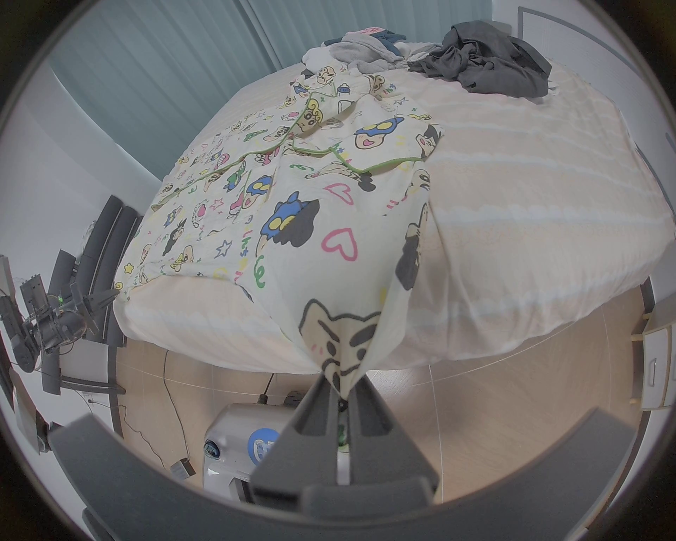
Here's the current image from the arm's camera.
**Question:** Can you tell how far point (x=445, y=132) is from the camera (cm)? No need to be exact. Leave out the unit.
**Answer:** 17

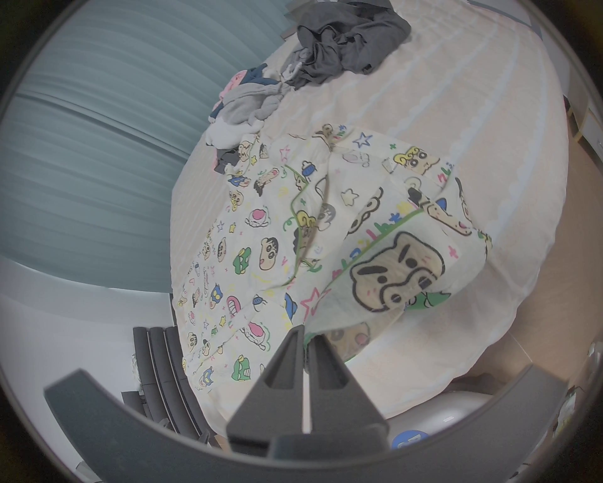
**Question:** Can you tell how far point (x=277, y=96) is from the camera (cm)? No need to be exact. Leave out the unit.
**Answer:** 35

